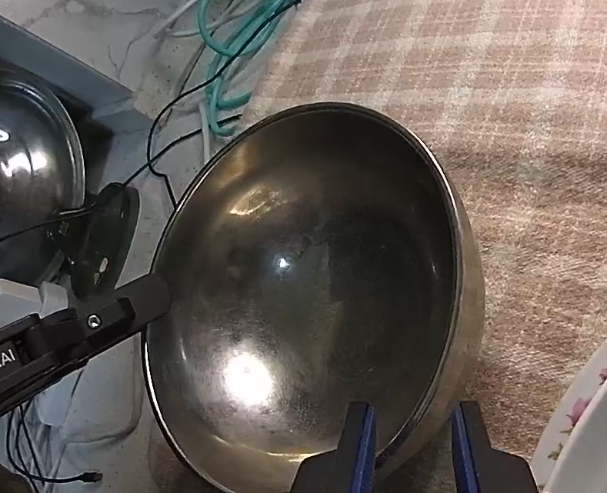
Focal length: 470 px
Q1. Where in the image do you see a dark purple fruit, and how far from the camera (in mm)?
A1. There isn't a dark purple fruit in this view.

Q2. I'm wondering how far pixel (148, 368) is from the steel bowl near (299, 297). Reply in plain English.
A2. Roughly 71 mm.

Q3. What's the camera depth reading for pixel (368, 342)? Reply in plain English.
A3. It's roughly 166 mm from the lens.

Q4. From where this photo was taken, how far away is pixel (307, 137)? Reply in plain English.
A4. Looks like 184 mm.

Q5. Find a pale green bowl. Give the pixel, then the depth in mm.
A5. This image doesn't seem to have a pale green bowl in it.

